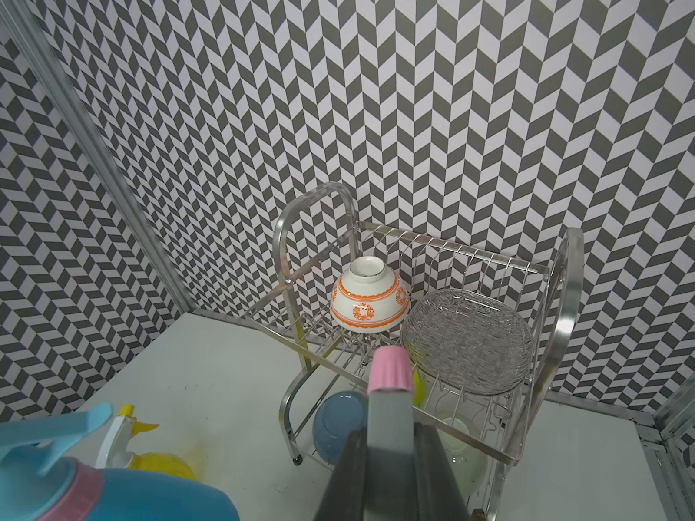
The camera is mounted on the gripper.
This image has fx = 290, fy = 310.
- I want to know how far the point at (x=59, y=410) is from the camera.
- 684 millimetres.
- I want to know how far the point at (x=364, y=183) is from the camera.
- 460 millimetres.
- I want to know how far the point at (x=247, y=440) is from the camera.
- 558 millimetres.
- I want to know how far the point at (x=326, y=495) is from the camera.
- 62 millimetres.
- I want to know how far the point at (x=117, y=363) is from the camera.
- 788 millimetres.
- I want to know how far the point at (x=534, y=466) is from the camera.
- 477 millimetres.
